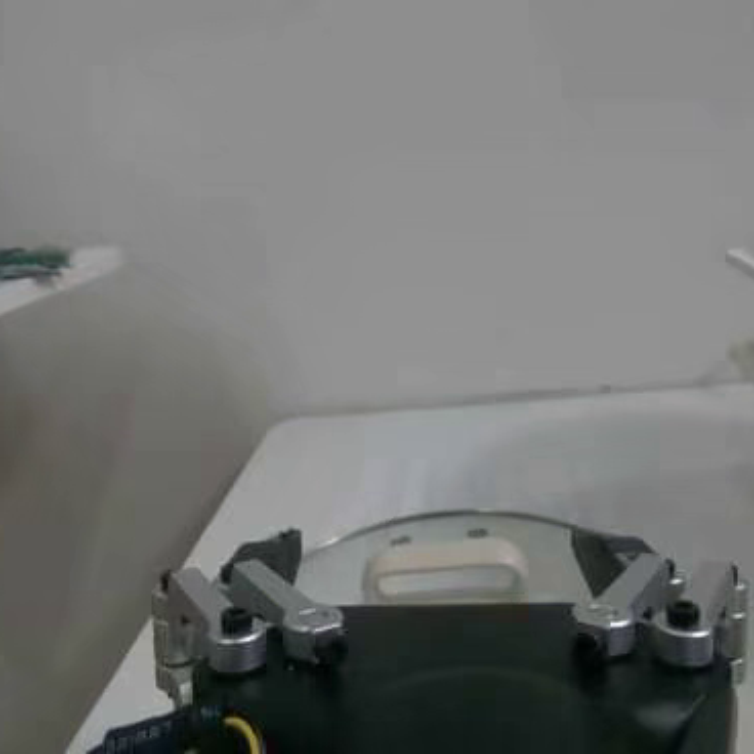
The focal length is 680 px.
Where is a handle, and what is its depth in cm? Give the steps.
Position in the image: (468, 568)
Edge pixels: (365, 571), (527, 569)
Size in the image = √((527 - 365)² + (571 - 569)²) = 162 px
Physical size ≈ 8.4 cm
Depth = focal length · physical size / size in the image = 680 · 8.4 / 162 = 35.3 cm
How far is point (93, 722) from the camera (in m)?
0.360
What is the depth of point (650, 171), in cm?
62.2
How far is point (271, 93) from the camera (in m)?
0.632
